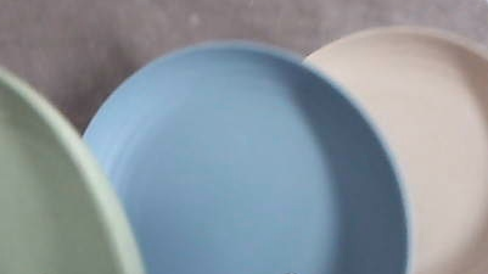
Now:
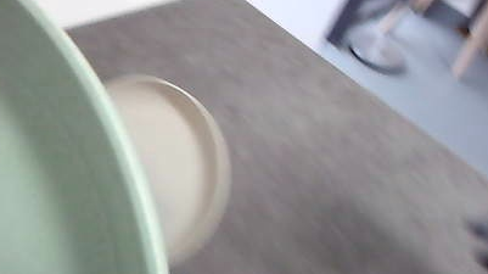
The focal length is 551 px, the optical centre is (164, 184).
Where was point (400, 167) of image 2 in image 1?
out of view
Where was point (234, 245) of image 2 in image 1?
out of view
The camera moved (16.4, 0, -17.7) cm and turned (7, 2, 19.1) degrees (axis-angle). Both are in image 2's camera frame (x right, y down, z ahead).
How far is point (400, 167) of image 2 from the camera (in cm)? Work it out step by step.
Match in image 1: out of view, so can't triangulate
Depth by eye ≈ 85.8 cm
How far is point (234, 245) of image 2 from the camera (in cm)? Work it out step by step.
Match in image 1: out of view, so can't triangulate
Depth by eye ≈ 67.0 cm
